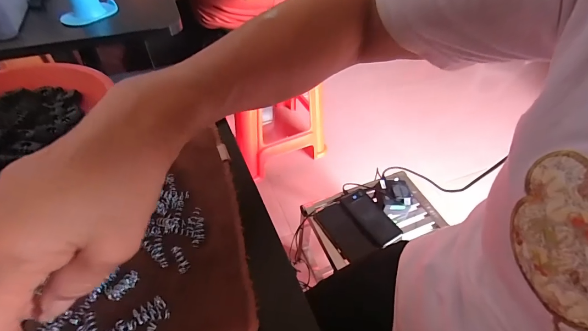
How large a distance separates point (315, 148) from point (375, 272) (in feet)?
2.782

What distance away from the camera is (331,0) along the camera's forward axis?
0.254 meters

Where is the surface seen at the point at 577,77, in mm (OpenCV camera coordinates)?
(161, -50, 176)

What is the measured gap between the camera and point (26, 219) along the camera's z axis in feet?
0.443

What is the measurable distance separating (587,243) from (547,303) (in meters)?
0.047

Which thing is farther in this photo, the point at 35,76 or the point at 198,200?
the point at 35,76

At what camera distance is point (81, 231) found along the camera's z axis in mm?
146

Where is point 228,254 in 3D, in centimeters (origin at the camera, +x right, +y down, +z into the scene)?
(-4.8, 6.5, 22.7)

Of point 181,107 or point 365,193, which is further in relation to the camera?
point 365,193

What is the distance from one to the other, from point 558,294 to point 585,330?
0.064 feet

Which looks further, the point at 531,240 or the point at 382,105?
the point at 382,105

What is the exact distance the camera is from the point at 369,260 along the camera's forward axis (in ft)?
1.503

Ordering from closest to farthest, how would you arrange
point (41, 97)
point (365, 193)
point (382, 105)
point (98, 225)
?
1. point (98, 225)
2. point (41, 97)
3. point (365, 193)
4. point (382, 105)

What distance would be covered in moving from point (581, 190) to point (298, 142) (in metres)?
1.042

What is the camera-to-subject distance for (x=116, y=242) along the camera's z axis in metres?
0.157

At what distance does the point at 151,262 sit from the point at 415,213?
70.0cm

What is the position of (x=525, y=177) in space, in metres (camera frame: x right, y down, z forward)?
(0.152, 0.008, 0.204)

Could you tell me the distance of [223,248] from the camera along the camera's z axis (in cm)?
23.0

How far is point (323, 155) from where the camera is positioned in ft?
4.288

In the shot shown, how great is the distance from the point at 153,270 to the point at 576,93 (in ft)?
0.943

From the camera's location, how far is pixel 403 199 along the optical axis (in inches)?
29.08

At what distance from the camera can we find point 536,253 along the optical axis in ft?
0.638

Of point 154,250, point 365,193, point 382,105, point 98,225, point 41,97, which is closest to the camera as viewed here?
point 98,225
